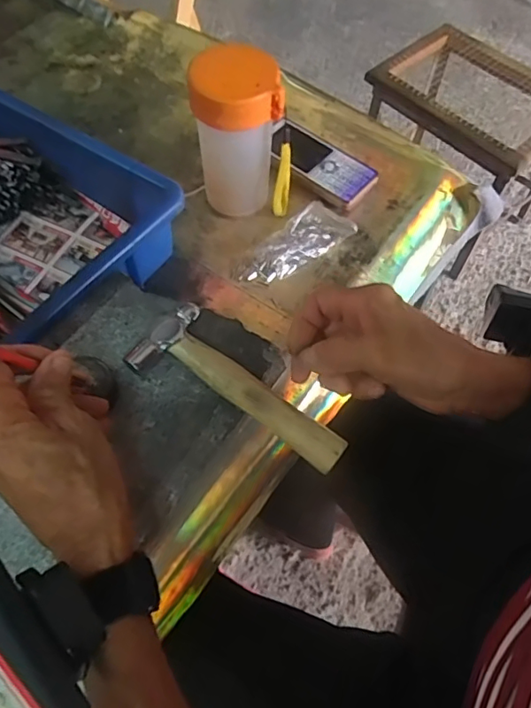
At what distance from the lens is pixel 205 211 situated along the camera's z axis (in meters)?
0.506

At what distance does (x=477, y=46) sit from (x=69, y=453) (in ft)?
3.666

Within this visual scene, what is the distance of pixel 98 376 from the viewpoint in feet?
1.096

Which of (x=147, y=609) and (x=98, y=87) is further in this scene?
(x=98, y=87)

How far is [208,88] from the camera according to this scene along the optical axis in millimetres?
389

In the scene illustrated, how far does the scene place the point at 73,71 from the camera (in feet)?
1.961

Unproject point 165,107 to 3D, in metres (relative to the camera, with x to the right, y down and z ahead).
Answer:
(-0.108, -0.267, 0.573)

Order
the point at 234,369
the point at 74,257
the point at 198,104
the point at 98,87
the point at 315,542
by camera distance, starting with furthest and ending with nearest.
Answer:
the point at 315,542
the point at 98,87
the point at 74,257
the point at 198,104
the point at 234,369

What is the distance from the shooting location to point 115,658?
210 mm

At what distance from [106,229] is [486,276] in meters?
0.908

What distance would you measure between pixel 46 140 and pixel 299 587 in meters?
0.720

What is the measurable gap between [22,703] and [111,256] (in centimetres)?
29.4

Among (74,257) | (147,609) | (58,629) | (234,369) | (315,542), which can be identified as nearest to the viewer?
(58,629)

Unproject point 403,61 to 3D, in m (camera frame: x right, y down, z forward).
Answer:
(0.260, -0.552, 0.998)

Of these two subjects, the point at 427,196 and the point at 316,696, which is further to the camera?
the point at 427,196

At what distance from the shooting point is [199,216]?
50.4 centimetres

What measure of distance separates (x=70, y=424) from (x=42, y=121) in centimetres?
32.1

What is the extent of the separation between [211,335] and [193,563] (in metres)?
0.161

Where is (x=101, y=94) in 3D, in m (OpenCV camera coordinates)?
(-0.180, -0.285, 0.580)

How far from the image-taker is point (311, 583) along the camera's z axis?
0.845 m

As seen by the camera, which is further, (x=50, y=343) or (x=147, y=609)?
(x=50, y=343)

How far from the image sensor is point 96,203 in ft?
1.623

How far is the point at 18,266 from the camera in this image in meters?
0.462
